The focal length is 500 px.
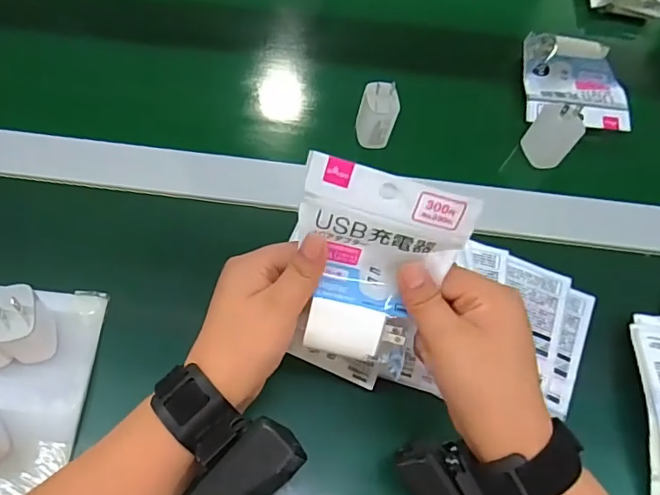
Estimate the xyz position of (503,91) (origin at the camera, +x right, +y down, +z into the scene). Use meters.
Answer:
(0.214, -0.196, 0.691)

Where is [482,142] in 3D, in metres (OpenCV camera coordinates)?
(0.194, -0.137, 0.711)

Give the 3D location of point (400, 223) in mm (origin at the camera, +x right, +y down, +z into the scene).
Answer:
(37, -13, 294)

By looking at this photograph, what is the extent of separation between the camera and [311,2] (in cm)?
71.8

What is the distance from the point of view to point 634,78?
1360mm

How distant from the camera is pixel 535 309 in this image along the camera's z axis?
435 millimetres

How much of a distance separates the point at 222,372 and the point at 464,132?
541 millimetres

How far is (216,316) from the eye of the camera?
30.7 centimetres

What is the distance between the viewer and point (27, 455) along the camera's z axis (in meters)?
0.305

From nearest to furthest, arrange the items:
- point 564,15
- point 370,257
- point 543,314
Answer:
1. point 370,257
2. point 543,314
3. point 564,15

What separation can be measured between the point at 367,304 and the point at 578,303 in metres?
0.216

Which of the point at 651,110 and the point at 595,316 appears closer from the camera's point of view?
the point at 595,316

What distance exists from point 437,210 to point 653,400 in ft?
0.769

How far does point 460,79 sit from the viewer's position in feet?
2.327

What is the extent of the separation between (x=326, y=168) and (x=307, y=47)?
53.7 centimetres

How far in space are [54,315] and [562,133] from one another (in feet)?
1.551

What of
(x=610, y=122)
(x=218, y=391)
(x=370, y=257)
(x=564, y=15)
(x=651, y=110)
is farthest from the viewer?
(x=651, y=110)

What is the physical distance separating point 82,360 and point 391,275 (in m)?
0.229

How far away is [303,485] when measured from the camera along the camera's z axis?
1.116 feet

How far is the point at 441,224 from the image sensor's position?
291 mm

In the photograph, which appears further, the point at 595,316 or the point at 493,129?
the point at 493,129

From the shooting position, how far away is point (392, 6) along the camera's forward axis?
2.320ft

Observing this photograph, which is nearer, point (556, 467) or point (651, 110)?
point (556, 467)
